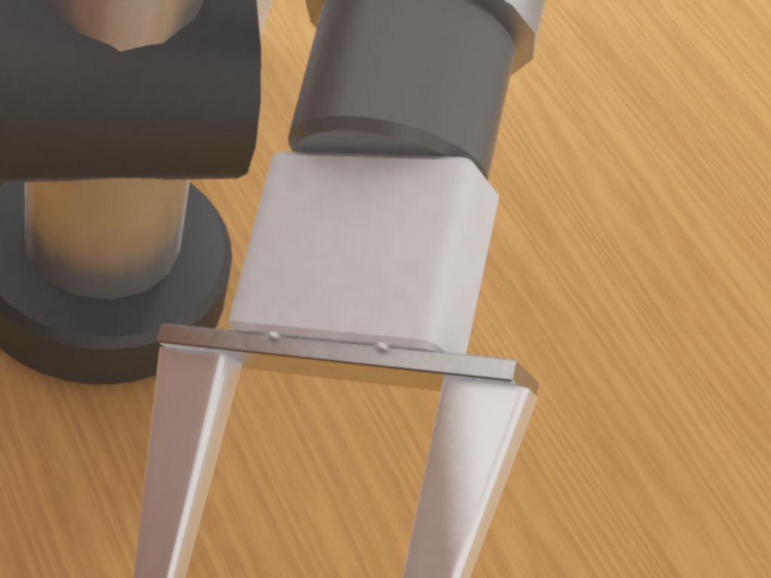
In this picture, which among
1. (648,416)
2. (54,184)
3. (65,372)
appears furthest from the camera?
(648,416)

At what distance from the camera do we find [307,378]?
0.650 m

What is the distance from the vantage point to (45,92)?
0.502 m

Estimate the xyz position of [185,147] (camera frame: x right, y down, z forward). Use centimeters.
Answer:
(-7.9, -5.5, 53.1)

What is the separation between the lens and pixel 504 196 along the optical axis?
0.759m

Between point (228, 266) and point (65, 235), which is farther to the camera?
point (228, 266)

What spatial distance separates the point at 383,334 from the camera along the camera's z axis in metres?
0.360

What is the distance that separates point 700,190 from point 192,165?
1.199ft

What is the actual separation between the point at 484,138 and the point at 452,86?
1.9 centimetres

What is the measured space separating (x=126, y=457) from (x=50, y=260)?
0.309 ft

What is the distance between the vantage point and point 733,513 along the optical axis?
2.138 feet

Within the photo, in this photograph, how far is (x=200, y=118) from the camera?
52.4 cm

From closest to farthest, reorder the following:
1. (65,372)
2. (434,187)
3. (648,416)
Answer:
(434,187) < (65,372) < (648,416)

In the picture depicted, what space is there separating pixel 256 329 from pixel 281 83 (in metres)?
0.422

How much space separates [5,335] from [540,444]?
25.6 centimetres

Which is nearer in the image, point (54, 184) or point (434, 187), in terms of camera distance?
point (434, 187)

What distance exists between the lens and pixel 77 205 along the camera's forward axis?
1.853 feet

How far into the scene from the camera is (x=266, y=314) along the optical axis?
37.7cm

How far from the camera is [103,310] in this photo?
60.6 cm

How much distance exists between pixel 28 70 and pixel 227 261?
0.553 feet

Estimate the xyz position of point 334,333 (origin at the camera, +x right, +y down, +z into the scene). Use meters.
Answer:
(-0.014, 0.012, 0.366)

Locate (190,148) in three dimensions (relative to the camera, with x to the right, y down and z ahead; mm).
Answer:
(-77, -55, 532)
